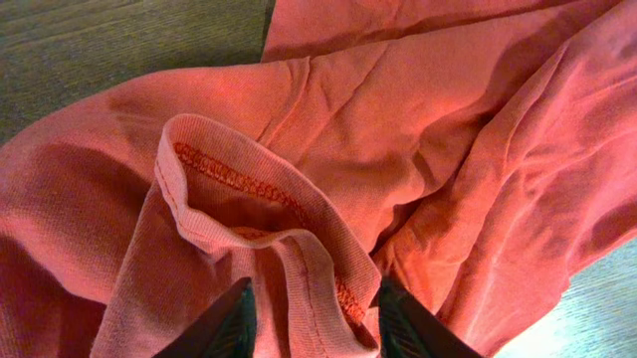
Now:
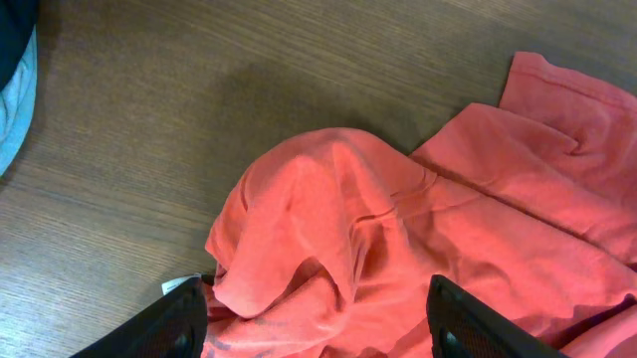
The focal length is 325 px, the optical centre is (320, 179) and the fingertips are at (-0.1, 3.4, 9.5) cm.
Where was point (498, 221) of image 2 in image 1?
[436, 62]
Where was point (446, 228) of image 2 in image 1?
[368, 122]
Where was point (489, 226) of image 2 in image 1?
[427, 78]
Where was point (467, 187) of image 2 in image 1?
[365, 45]
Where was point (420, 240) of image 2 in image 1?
[346, 162]
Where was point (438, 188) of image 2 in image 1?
[323, 74]
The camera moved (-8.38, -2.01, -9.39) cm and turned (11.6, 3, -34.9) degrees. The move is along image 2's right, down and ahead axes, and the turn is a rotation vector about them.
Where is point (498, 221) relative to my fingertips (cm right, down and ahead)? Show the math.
Same point in image 1: (436, 62)
Lens distortion: small
Without the rotation = (436, 62) rotated by (-11.6, -3, 34.9) degrees = (440, 207)
Disparity in x = 440 - 498 = -58 px
Pixels from centre = 440 - 320 = 120 px
Depth = (focal length * move right - pixels from centre * move ahead) / disparity = (325 * (-8.38) - 120 * (-9.39)) / (-58) = (-2723.5 - (-1126.8)) / (-58) = -1596.7 / (-58) = 27.5 cm
Right of the camera ~ 15.3 cm
Down from the camera ~ 3.6 cm
Offset = (right, down, depth) - fingertips = (15.3, 3.6, 27.5) - (-0.1, 3.4, 9.5) = (15.4, 0.2, 18.0) cm
Would the fingertips close on that exact spot? no
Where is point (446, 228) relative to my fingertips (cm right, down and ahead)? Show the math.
Same point in image 1: (368, 122)
Lens distortion: small
Without the rotation = (368, 122) rotated by (-11.6, -3, 34.9) degrees = (356, 217)
Disparity in x = 356 - 446 = -90 px
Pixels from centre = 356 - 320 = 36 px
Depth = (focal length * move right - pixels from centre * move ahead) / disparity = (325 * (-8.38) - 36 * (-9.39)) / (-90) = (-2723.5 - (-338.04)) / (-90) = -2385.46 / (-90) = 26.5 cm
Right of the camera = (x - centre x) * depth / focal length = (446 - 320) * 26.5 / 325 = 10.3 cm
Down from the camera = (y - centre y) * depth / focal length = (228 - 179) * 26.5 / 325 = 4.0 cm
Offset = (right, down, depth) - fingertips = (10.3, 4.0, 26.5) - (-0.1, 3.4, 9.5) = (10.4, 0.6, 17.0) cm
Would the fingertips close on that exact spot? no
